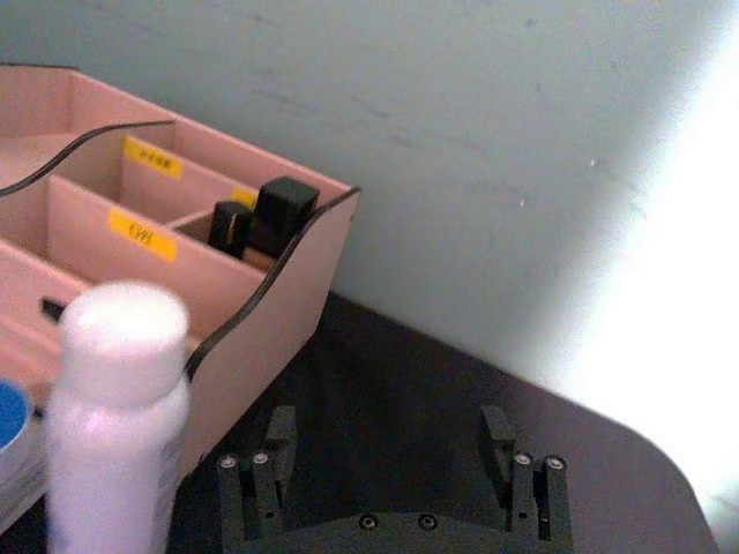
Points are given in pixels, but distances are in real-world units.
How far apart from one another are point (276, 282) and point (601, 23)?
0.31 m

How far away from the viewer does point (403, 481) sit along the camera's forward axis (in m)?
0.30

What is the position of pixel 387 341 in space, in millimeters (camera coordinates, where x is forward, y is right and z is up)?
(425, 20, -60)

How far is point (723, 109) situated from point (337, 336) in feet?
1.14

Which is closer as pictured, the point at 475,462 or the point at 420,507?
the point at 420,507

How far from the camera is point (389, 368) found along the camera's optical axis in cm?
39.1

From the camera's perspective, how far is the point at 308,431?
0.31 metres

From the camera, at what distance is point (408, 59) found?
1.262ft

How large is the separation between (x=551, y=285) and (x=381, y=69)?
0.25 metres

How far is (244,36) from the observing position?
16.49 inches

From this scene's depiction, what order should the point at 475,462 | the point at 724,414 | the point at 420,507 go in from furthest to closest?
the point at 724,414 > the point at 475,462 > the point at 420,507

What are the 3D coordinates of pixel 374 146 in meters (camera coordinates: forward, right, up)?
(0.421, 0.008, 0.122)

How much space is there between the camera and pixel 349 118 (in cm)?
41.8

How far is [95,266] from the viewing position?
0.29 m

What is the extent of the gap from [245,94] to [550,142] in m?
0.28

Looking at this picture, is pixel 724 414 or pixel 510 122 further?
pixel 724 414

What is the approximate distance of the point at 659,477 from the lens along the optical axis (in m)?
0.39

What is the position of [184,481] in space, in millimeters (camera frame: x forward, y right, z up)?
(254, -103, -115)

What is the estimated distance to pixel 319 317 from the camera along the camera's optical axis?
0.39m

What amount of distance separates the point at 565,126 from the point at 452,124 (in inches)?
3.61

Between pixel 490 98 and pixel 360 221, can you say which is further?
pixel 360 221

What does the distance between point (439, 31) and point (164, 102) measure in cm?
28.8

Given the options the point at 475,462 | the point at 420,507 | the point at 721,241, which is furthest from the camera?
the point at 721,241
